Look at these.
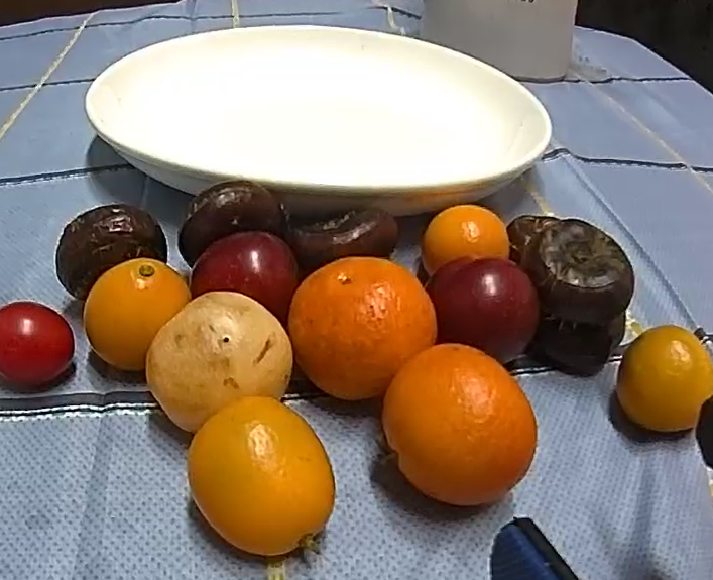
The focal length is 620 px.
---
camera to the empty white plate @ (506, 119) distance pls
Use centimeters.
Looks like 36.5 cm.
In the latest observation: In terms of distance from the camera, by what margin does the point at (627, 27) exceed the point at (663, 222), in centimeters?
Around 135.1 cm, I think.
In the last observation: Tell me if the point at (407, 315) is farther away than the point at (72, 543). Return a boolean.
True
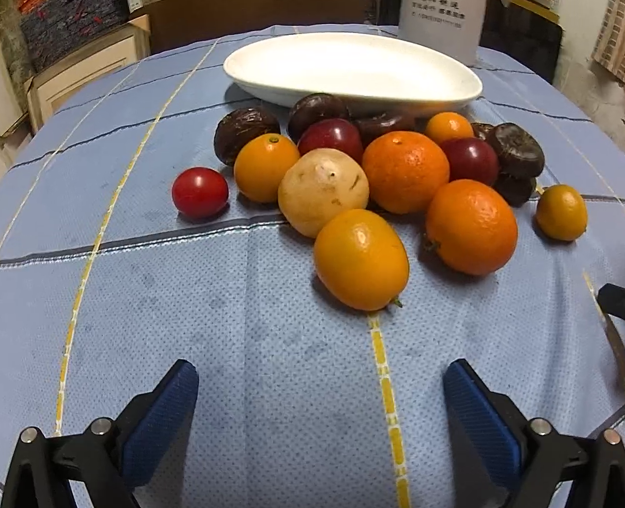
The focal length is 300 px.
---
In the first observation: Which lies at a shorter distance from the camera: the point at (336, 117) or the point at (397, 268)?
Going with the point at (397, 268).
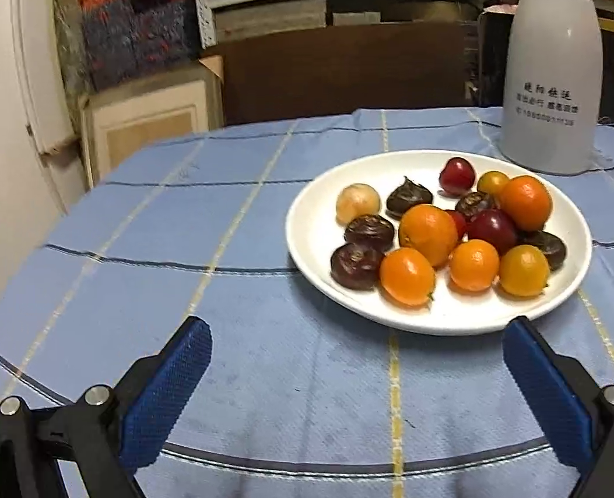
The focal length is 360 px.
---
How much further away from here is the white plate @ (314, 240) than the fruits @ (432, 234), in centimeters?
About 5.7 cm further away.
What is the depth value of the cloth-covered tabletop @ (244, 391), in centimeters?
Looks like 21.6 cm.
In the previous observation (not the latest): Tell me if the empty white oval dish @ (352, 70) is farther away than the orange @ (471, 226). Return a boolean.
True
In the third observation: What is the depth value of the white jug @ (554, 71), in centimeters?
Approximately 30.5 cm.
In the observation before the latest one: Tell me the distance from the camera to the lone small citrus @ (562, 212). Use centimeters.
I'd estimate 13.3 cm.
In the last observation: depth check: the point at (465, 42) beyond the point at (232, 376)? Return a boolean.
True
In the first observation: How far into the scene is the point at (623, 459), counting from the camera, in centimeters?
19.4 cm.
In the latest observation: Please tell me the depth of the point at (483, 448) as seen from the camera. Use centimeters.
The camera is 15.6 cm from the point at (483, 448).
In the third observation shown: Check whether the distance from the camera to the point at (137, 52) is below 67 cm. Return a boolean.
False
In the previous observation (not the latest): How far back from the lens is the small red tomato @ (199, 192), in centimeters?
Looks like 14.5 cm.
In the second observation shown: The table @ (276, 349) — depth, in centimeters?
Depth: 11.6 cm.
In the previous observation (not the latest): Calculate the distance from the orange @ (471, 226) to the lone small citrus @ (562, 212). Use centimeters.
Best guess: 8.8 cm.
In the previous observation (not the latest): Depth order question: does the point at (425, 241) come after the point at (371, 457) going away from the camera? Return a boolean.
True
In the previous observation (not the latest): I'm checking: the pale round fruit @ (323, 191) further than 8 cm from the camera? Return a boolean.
True
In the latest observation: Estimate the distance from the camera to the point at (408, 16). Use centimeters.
Approximately 100.3 cm.
